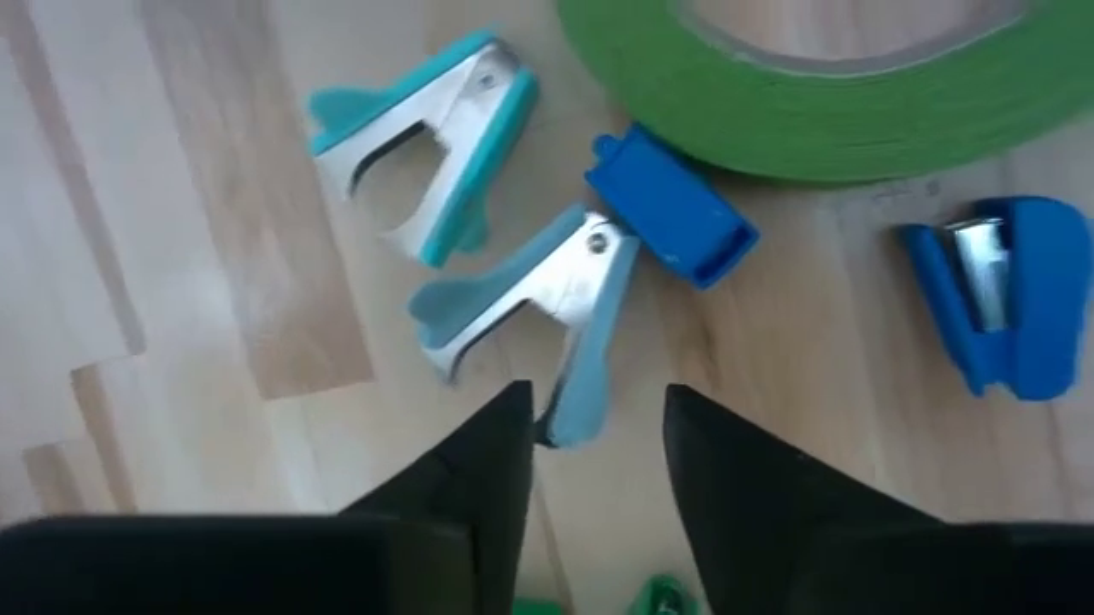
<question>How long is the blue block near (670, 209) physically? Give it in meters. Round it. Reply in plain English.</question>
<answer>The true length of the blue block near (670, 209), not its pixel size, is 0.04 m.</answer>
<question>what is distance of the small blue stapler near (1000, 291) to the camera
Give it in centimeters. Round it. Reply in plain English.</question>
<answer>The small blue stapler near (1000, 291) lies at roughly 10 cm from the camera.</answer>
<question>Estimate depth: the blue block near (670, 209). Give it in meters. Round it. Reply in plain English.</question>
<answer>Seen from the camera, the blue block near (670, 209) lies at a depth of 0.11 m.</answer>
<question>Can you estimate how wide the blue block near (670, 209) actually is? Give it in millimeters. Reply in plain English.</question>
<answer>The width of the blue block near (670, 209) is 17 mm.</answer>
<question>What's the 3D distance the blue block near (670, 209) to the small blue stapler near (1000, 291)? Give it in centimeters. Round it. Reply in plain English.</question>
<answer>The vector from the blue block near (670, 209) to the small blue stapler near (1000, 291) has a length of 6 cm.</answer>
